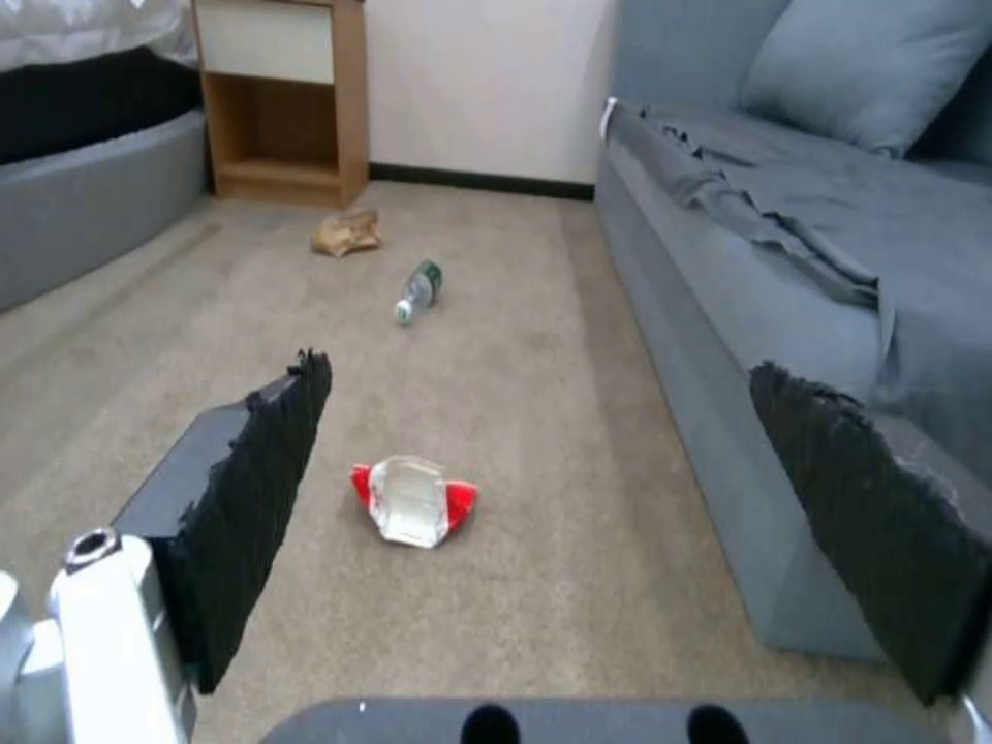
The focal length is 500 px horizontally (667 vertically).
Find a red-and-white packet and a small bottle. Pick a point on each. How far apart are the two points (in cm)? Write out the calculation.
Red-and-white packet: at (413, 502), depth ≈ 61.3 cm
Small bottle: at (420, 291), depth ≈ 105.5 cm
Offset in the image plane ≈ 25.5 cm
Depth offset = 105.5 - 61.3 = 44.2 cm
Total distance = √(offset in the image plane² + depth offset²) = √(25.5² + 44.2²) = 51.0 cm
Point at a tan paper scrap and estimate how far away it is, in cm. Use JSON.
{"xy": [345, 233], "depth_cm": 128.3}
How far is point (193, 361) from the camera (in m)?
0.864
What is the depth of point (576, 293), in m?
1.212
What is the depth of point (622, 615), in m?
0.574
